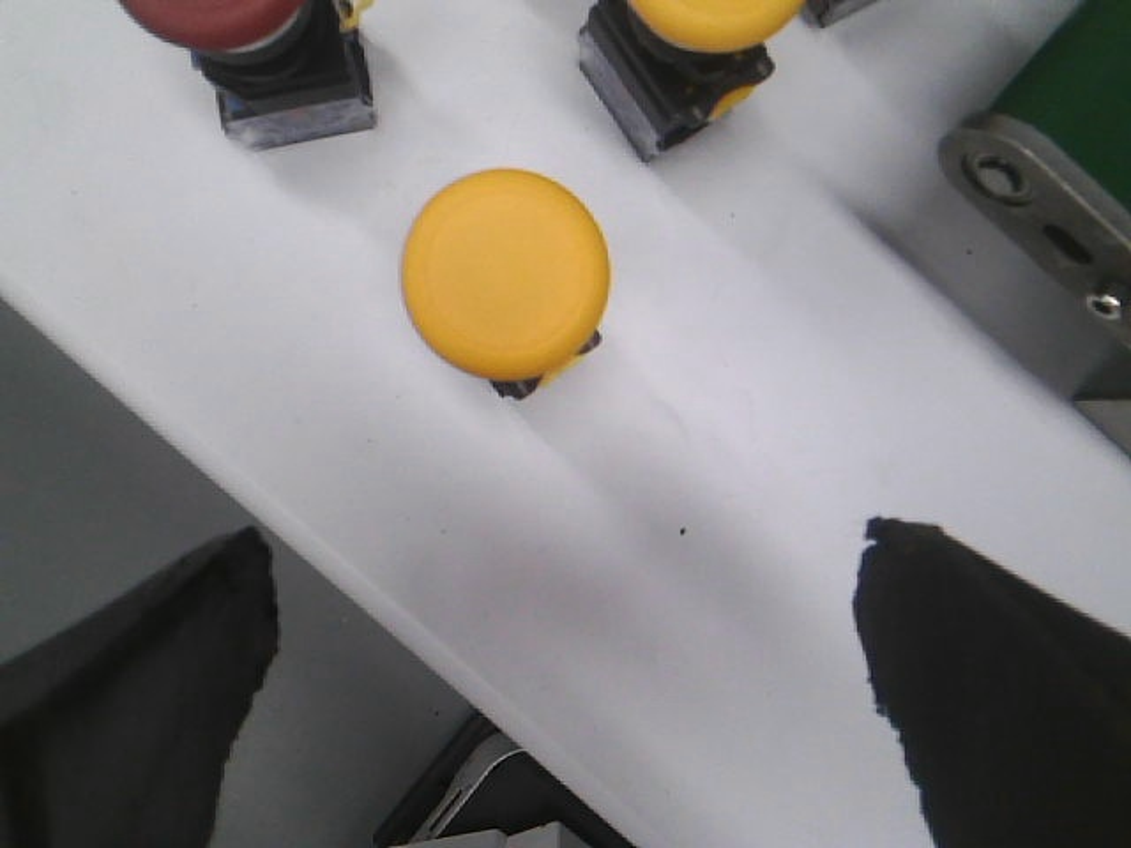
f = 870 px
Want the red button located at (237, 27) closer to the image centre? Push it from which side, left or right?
Left
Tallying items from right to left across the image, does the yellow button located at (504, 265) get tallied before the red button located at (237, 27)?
Yes
